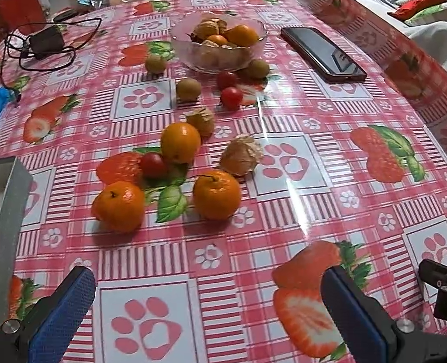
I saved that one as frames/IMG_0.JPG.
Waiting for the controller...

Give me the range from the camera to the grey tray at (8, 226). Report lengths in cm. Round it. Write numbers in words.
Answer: seventeen centimetres
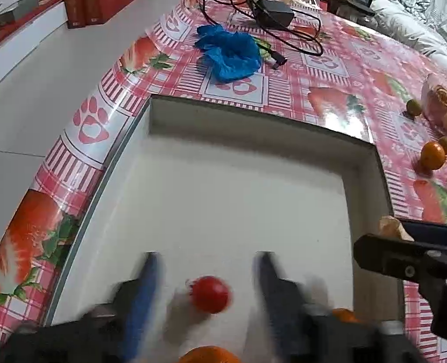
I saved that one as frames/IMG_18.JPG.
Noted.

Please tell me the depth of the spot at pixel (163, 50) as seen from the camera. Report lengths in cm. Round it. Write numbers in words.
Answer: thirty-two centimetres
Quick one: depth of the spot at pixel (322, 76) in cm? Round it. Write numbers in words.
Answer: thirty-four centimetres
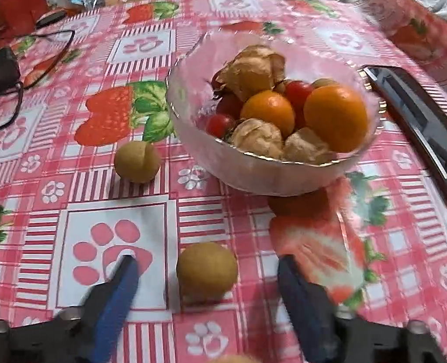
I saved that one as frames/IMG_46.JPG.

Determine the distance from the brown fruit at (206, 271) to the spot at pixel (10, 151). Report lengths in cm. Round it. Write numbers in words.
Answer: twenty centimetres
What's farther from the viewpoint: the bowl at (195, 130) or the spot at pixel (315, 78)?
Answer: the spot at pixel (315, 78)
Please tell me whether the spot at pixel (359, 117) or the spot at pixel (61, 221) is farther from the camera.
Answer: the spot at pixel (61, 221)
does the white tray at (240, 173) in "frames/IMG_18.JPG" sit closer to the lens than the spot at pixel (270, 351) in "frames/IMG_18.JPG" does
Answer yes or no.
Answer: no
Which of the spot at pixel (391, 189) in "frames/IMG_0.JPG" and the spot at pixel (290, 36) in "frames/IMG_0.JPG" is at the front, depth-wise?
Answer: the spot at pixel (391, 189) in "frames/IMG_0.JPG"
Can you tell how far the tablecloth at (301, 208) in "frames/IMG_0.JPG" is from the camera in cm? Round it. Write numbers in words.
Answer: twenty-one centimetres
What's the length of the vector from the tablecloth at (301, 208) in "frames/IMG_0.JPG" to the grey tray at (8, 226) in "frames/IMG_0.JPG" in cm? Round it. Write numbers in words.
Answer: twenty-four centimetres
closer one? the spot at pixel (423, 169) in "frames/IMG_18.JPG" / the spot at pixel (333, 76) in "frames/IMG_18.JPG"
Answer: the spot at pixel (423, 169) in "frames/IMG_18.JPG"
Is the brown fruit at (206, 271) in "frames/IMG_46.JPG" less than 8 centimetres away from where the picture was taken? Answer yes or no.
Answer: no
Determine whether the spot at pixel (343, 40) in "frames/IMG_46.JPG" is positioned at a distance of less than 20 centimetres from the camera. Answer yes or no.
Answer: no
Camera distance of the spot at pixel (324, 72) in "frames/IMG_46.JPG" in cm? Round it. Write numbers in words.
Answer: seventeen centimetres
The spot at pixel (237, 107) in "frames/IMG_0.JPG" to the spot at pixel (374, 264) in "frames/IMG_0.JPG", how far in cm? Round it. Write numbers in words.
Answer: twenty centimetres
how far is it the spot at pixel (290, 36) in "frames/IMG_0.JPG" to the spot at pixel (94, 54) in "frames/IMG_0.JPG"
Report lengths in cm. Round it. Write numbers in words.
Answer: thirty-two centimetres
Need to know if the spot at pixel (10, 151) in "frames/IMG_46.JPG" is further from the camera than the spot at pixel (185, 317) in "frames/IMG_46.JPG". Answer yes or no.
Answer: yes
